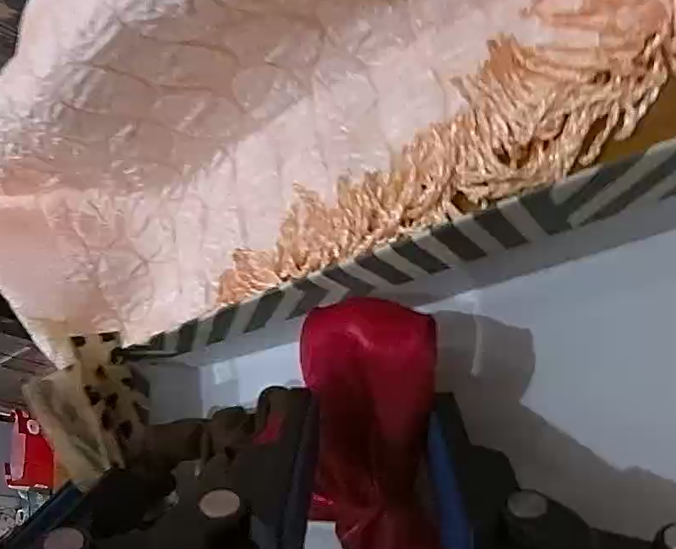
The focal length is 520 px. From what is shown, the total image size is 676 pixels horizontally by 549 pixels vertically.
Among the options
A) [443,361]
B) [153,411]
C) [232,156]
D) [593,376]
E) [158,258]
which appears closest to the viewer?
[593,376]

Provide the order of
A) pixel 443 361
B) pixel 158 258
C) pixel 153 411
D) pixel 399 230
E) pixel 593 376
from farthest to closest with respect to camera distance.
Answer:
1. pixel 158 258
2. pixel 153 411
3. pixel 399 230
4. pixel 443 361
5. pixel 593 376

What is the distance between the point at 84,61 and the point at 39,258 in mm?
132

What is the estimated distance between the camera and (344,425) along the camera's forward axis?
5.03 inches

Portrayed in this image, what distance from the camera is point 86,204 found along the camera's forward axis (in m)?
0.279

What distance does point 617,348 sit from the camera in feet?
0.363

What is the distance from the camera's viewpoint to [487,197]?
0.491ft

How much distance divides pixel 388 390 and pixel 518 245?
4.6 cm

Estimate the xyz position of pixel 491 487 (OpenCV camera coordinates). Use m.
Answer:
(0.027, 0.039, 0.085)

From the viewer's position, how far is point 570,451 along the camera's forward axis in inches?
4.39

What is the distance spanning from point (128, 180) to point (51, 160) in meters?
0.046

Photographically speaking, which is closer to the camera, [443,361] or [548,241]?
[548,241]

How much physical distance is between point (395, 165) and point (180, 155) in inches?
4.90

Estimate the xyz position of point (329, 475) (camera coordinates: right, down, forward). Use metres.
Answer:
(-0.003, 0.053, 0.129)

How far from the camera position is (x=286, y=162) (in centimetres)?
22.0

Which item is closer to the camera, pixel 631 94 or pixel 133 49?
pixel 631 94

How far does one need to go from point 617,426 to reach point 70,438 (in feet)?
0.577

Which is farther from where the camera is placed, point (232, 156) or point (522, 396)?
point (232, 156)

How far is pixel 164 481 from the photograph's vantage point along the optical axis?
0.564 feet

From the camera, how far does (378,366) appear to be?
4.70 inches

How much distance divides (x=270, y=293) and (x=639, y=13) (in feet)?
0.455

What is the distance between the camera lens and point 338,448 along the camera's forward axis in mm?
129

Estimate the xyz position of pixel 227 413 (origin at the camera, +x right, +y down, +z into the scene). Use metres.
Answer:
(-0.038, 0.047, 0.169)
